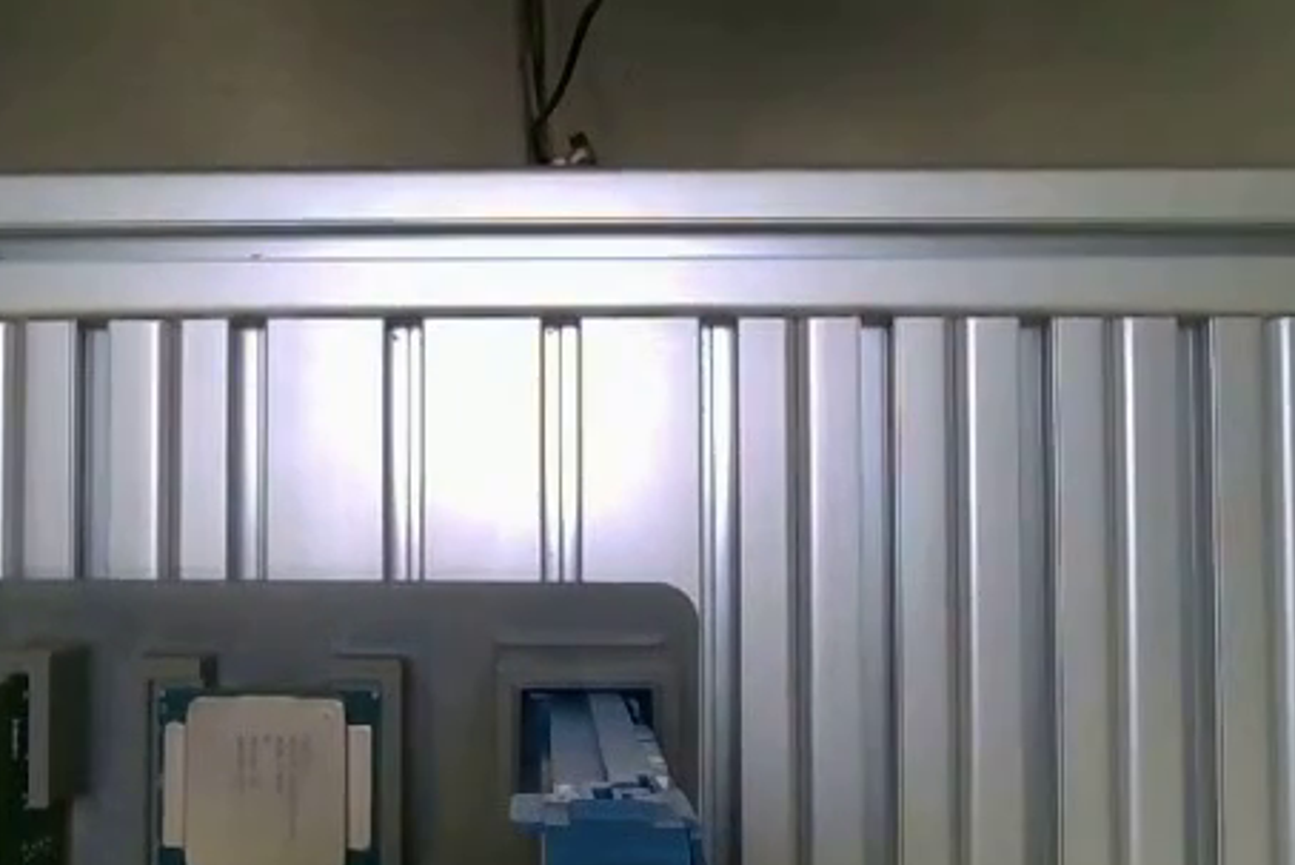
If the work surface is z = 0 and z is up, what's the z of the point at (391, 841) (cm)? approx. 1.5 centimetres
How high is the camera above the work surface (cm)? approx. 28.0 centimetres
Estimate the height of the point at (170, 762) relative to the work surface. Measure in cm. approx. 2.0 centimetres
